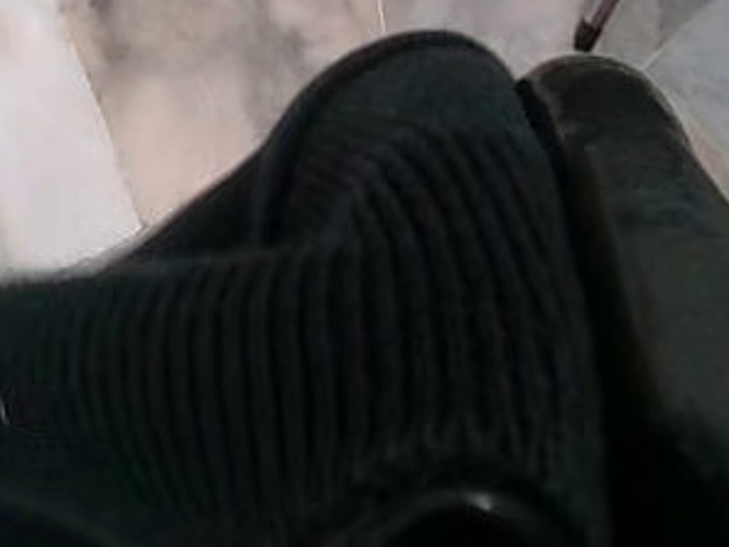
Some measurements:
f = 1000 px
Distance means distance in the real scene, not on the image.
Prompt: Between the spot at x=575, y=455 and the spot at x=690, y=165, how far is it? A rough figure will do. Say it as you would aloud.
Response: One inch

Prompt: What distance separates the spot at x=690, y=165 from the camera? A rough figure will do. Say it as you would aloud.
Response: Four inches

Prompt: Would you say the spot at x=408, y=445 lies more than 5 inches from where the camera is? (yes/no)
Response: No

